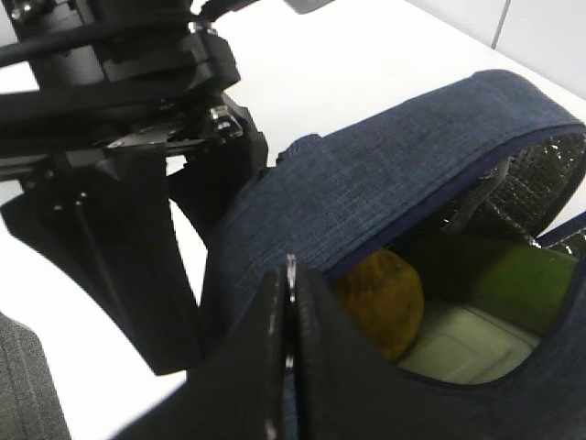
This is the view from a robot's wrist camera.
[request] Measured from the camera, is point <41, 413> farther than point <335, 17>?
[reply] Yes.
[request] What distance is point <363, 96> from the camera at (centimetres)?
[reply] Approximately 54.6 centimetres.
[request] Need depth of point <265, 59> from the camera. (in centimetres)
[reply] Approximately 61.0 centimetres.
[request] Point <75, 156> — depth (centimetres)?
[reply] Approximately 14.9 centimetres.
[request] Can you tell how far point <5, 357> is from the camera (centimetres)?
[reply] Approximately 115.6 centimetres.
